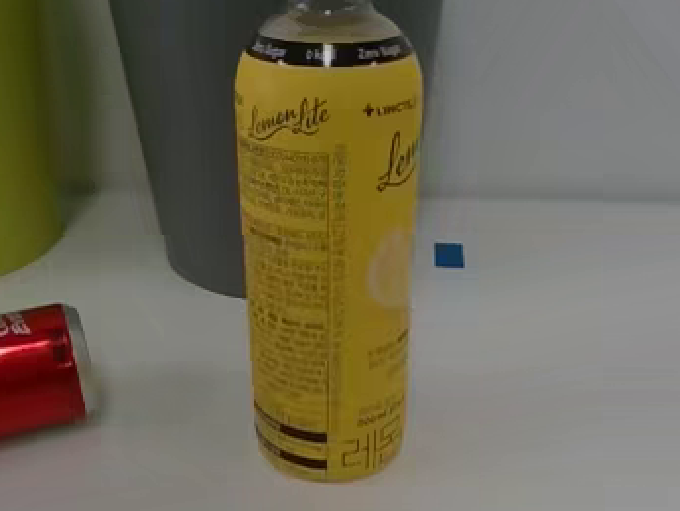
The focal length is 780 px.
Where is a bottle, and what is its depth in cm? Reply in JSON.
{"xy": [330, 113], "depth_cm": 23.4}
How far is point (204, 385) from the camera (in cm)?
37.7
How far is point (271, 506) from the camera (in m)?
0.308
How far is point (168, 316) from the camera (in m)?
0.436
